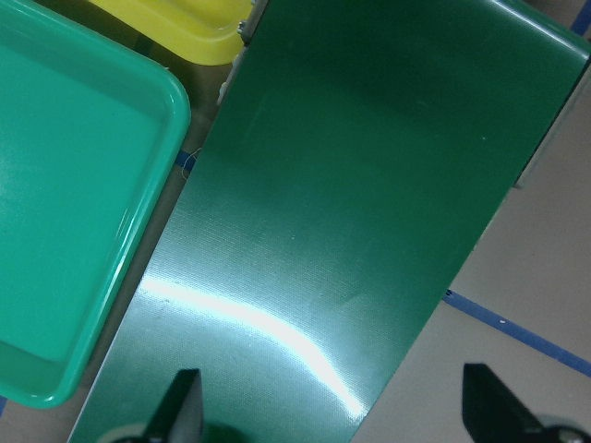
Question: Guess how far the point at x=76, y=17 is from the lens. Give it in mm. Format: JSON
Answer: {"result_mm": 264}

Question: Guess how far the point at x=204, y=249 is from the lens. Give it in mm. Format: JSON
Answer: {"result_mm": 227}

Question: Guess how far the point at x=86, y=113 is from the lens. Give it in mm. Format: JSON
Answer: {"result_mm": 276}

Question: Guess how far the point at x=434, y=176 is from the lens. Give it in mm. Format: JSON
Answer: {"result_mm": 217}

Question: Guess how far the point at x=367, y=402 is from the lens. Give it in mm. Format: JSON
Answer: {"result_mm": 246}

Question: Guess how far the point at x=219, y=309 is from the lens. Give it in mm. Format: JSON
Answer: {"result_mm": 235}

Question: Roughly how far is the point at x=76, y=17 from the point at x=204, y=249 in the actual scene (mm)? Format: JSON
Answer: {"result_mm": 171}

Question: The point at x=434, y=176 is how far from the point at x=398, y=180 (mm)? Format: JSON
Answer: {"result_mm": 18}

